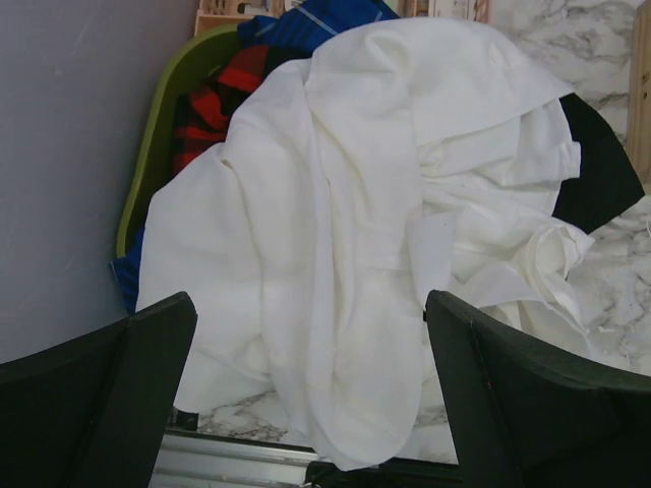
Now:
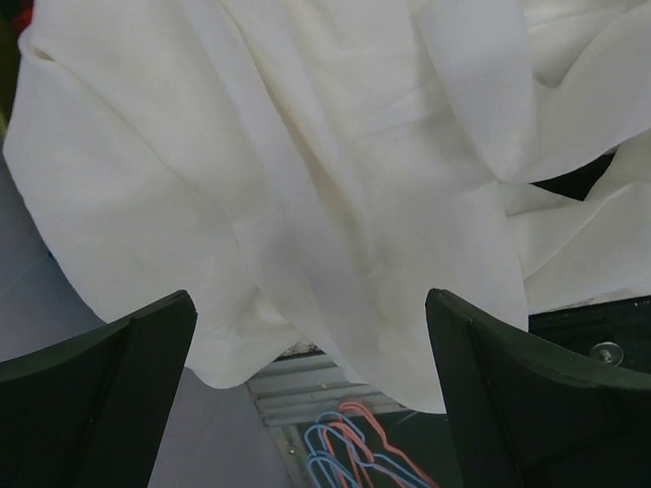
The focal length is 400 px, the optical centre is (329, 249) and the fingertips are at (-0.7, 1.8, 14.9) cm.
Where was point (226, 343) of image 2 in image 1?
[217, 365]
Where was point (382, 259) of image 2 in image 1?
[348, 339]
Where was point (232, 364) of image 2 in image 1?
[209, 389]
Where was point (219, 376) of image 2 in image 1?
[191, 398]
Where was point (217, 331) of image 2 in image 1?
[219, 352]
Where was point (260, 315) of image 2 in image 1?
[247, 358]
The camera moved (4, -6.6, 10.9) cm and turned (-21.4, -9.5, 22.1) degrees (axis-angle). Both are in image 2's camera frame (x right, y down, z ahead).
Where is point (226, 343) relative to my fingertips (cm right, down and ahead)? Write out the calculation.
Same point in image 1: (217, 365)
Lens distortion: small
With the camera's turn undone = (217, 365) rotated by (21.4, 9.5, -22.1) degrees = (309, 233)
Shift in y = 233 - 343 = -110 px
Pixels from centre = 233 - 249 = -16 px
Depth = (focal length · move down - pixels from centre · move ahead) / shift = (400 · (-6.6) - (-16) · 10.9) / (-110) = (-2640 - (-174.4)) / (-110) = -2465.6 / (-110) = 22.4 cm
Right of the camera = (x - centre x) · depth / focal length = (226 - 329) · 22.4 / 400 = -5.8 cm
Down from the camera = (y - centre y) · depth / focal length = (343 - 249) · 22.4 / 400 = 5.3 cm
From the fingertips = (right, down, depth) - fingertips = (-5.8, 5.3, 22.4) - (-0.7, 1.8, 14.9) = (-5.1, 3.5, 7.5) cm
If I closed now, would that point be between the fingertips? no
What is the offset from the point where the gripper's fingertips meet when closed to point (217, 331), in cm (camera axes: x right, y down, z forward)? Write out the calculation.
Same point in image 1: (219, 352)
Lens distortion: small
With the camera's turn undone = (219, 352) rotated by (21.4, 9.5, -22.1) degrees = (306, 222)
Shift in y = 222 - 331 = -109 px
Pixels from centre = 222 - 249 = -27 px
Depth = (focal length · move down - pixels from centre · move ahead) / shift = (400 · (-6.6) - (-27) · 10.9) / (-109) = (-2640 - (-294.3)) / (-109) = -2345.7 / (-109) = 21.5 cm
Right of the camera = (x - centre x) · depth / focal length = (217 - 329) · 21.5 / 400 = -6.0 cm
Down from the camera = (y - centre y) · depth / focal length = (331 - 249) · 21.5 / 400 = 4.4 cm
From the fingertips = (right, down, depth) - fingertips = (-6.0, 4.4, 21.5) - (-0.7, 1.8, 14.9) = (-5.3, 2.6, 6.6) cm
If I closed now, would that point be between the fingertips? no
